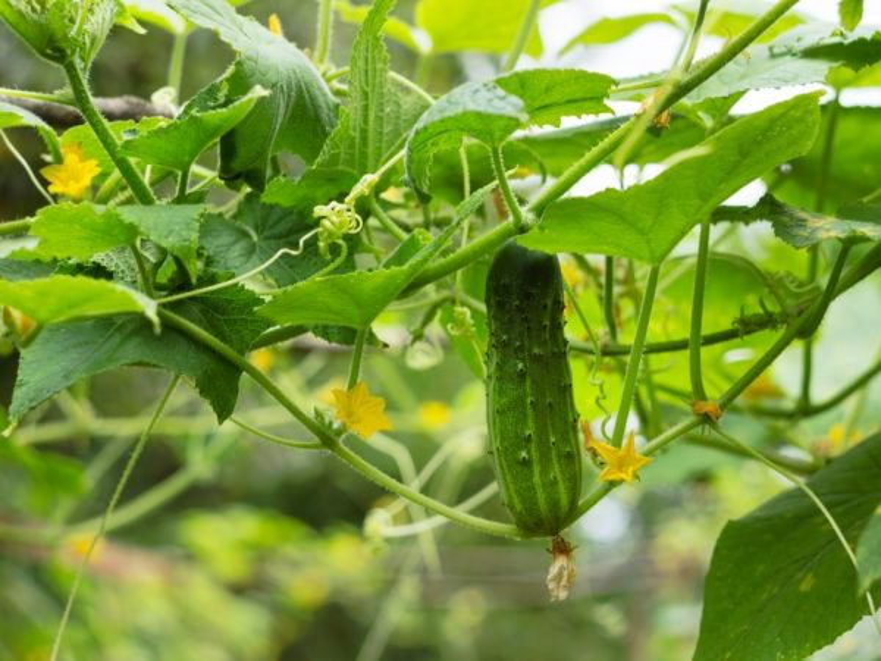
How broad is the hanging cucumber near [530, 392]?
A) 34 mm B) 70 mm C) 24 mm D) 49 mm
A
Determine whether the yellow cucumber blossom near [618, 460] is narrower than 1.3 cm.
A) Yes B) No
B
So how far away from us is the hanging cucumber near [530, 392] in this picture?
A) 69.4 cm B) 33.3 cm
A
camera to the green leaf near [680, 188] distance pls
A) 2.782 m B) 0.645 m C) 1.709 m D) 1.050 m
B
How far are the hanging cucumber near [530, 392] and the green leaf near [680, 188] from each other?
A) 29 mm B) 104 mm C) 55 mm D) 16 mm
B
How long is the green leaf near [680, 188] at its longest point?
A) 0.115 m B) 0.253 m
A
